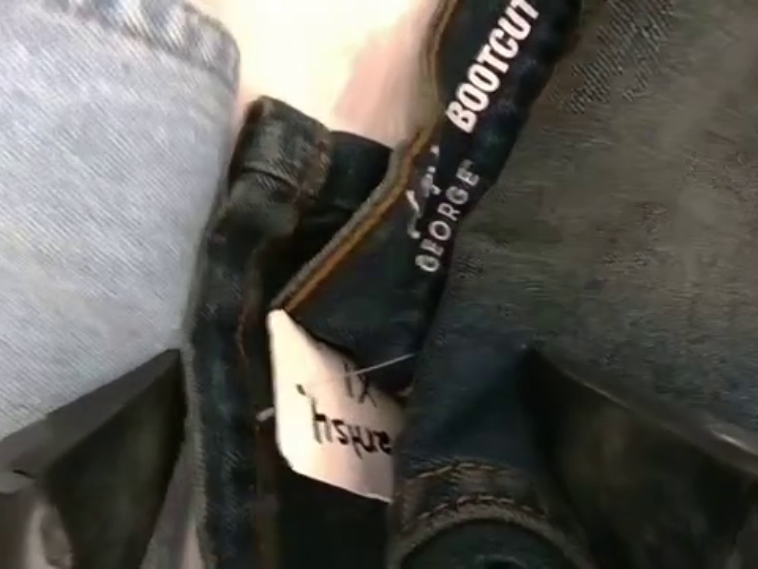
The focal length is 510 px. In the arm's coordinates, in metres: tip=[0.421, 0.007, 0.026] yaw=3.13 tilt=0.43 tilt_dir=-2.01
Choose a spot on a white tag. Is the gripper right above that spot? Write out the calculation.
White tag: pixel (338, 414)
Where the gripper would land: (341, 371)
Error right in the image: about -0.002 m
Error up in the image: about -0.010 m
Image right, in the arm's axes = (cos(yaw), sin(yaw)) = (cos(3.13), sin(3.13)) = (-1.000, 0.012)
Image up, in the arm's axes = (-sin(yaw), cos(yaw)) = (-0.012, -1.000)
Move = error right * image right + error up * image up = -0.002 * (-1.000, 0.012) + (-0.010) * (-0.012, -1.000) = (0.002, 0.010) m
New position = tip + move = (0.421, 0.007) + (0.002, 0.010) = (0.423, 0.017) m
Distance to move = sqrt(0.002^2 + 0.010^2) = 0.010 m
Lined up (within 0.02 m)? 0.010 < 0.02, so yes
